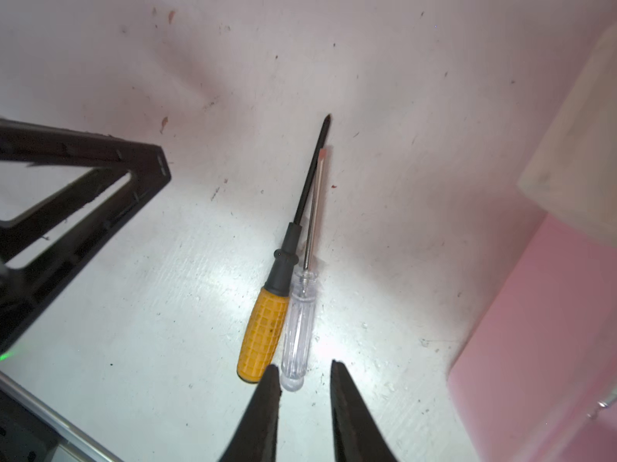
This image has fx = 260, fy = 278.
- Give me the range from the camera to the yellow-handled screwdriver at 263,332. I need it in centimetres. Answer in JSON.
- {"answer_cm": 15.4}
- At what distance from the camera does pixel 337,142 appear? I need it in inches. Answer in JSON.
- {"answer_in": 6.3}
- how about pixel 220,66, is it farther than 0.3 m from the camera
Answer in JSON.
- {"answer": false}
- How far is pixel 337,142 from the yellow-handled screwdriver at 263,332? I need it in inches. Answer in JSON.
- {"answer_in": 4.6}
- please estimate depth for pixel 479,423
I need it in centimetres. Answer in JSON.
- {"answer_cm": 12.5}
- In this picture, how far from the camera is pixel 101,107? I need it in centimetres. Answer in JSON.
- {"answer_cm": 17.7}
